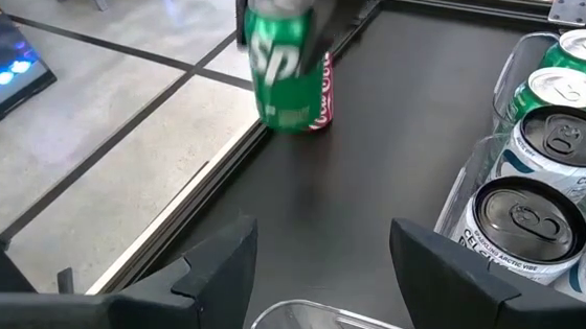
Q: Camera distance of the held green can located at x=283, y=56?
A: The held green can located at x=283, y=56 sits about 27.1 cm away.
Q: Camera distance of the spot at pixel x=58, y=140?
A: The spot at pixel x=58, y=140 sits about 192.9 cm away.
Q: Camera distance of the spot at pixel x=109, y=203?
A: The spot at pixel x=109, y=203 sits about 155.3 cm away.
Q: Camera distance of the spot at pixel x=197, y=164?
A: The spot at pixel x=197, y=164 sits about 165.4 cm away.
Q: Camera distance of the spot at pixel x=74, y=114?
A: The spot at pixel x=74, y=114 sits about 209.0 cm away.
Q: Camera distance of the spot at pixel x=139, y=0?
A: The spot at pixel x=139, y=0 sits about 320.0 cm away.
